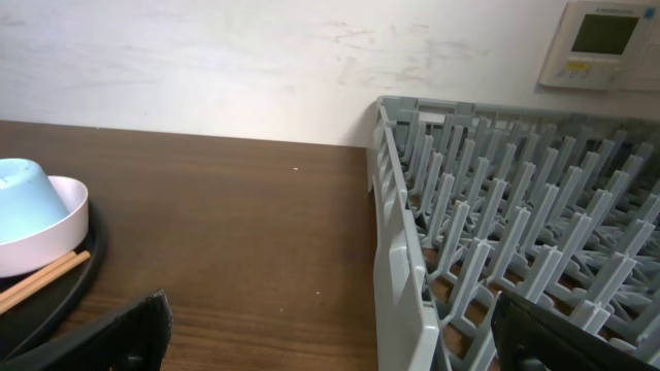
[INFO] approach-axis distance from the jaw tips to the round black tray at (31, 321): 13 cm
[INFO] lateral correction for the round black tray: 24 cm to the left
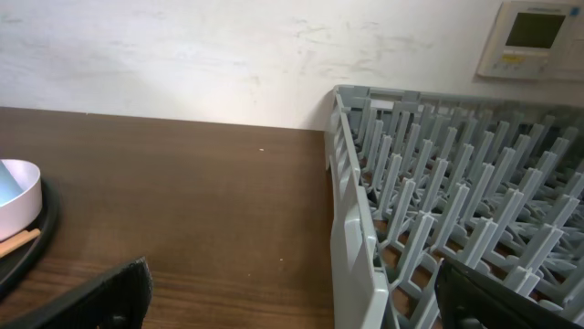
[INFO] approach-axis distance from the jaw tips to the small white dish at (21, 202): 18 cm
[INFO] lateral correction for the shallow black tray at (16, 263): 26 cm to the left
